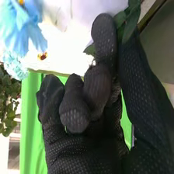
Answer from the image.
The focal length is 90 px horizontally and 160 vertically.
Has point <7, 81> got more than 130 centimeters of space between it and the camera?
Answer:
yes
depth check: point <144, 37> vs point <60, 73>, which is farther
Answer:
point <60, 73>
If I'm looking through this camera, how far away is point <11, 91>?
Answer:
around 236.6 centimeters
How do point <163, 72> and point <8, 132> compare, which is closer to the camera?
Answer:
point <163, 72>
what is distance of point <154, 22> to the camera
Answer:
around 7.8 centimeters
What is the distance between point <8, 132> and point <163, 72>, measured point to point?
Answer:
around 324.1 centimeters
